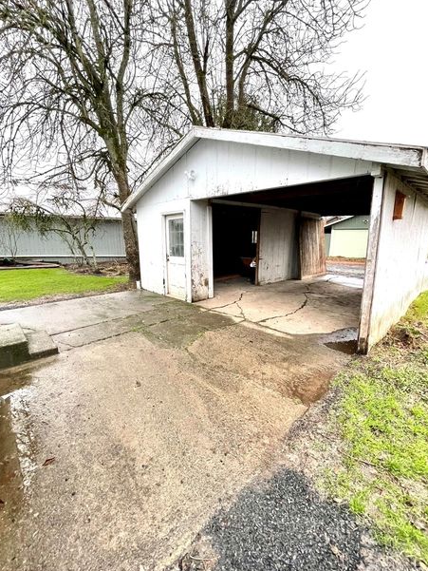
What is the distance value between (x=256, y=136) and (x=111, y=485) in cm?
448

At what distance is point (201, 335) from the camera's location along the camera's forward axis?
4.19 m

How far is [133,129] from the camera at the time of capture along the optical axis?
8.26 meters

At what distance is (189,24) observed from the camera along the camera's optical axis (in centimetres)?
732

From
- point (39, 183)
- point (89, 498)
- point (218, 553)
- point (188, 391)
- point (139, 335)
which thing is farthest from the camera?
point (39, 183)

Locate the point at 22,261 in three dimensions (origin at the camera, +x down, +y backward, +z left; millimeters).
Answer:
(-1294, -13839, 10405)

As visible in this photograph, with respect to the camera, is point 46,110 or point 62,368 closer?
point 62,368

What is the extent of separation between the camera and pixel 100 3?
6.75 meters

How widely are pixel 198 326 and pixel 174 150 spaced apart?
382 cm

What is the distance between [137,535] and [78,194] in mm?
10076

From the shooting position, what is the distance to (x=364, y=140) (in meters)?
2.97

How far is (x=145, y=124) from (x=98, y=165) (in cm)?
211

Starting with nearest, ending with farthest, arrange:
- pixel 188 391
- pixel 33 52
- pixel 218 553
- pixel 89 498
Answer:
pixel 218 553
pixel 89 498
pixel 188 391
pixel 33 52

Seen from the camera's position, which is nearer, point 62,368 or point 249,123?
point 62,368

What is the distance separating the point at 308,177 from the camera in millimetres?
3698

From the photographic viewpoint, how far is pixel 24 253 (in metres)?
14.1

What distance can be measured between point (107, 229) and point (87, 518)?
16.6 metres

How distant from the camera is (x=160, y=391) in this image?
2.70m

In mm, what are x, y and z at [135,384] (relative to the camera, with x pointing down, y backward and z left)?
(1090, -2827, 872)

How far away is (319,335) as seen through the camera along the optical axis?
429 cm

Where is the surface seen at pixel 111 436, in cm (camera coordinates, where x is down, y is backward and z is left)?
(123, -209, 84)

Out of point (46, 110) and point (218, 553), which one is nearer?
point (218, 553)

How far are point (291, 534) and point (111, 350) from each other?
2.96 metres
